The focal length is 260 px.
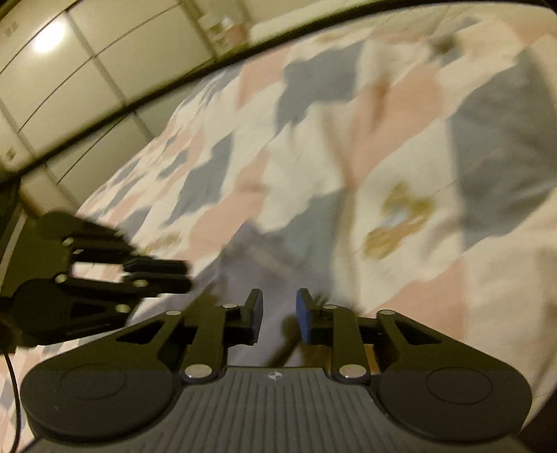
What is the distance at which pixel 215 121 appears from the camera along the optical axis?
17.61 inches

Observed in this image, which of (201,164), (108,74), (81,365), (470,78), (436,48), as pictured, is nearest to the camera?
(81,365)

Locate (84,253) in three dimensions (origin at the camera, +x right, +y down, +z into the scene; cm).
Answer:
(-15.0, 1.4, 16.6)

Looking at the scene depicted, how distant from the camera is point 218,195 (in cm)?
38.1

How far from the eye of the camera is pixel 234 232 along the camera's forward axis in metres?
0.29

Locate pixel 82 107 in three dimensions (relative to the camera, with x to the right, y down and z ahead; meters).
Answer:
(-1.508, -1.013, 1.444)

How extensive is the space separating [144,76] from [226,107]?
5.962 ft

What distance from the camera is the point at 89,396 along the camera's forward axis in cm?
3.8

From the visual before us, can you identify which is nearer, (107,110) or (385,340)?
(385,340)

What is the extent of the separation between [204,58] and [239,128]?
1.95 m

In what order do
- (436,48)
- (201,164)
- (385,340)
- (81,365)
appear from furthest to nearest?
(201,164)
(436,48)
(385,340)
(81,365)

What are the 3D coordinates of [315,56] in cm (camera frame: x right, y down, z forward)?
(6.0, -26.2, 31.1)

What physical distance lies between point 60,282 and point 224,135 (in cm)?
36.0

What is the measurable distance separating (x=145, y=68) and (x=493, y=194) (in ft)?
7.40

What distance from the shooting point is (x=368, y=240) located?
7.79 inches

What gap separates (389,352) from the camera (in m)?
0.07

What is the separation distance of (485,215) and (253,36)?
138.2cm

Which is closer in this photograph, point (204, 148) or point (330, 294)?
point (330, 294)

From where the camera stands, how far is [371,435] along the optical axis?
1.40 inches

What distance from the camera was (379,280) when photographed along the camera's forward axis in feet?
0.55

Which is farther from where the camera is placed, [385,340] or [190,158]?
[190,158]

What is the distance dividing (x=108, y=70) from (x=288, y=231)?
2.19m

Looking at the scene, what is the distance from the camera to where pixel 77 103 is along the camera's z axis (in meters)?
1.41
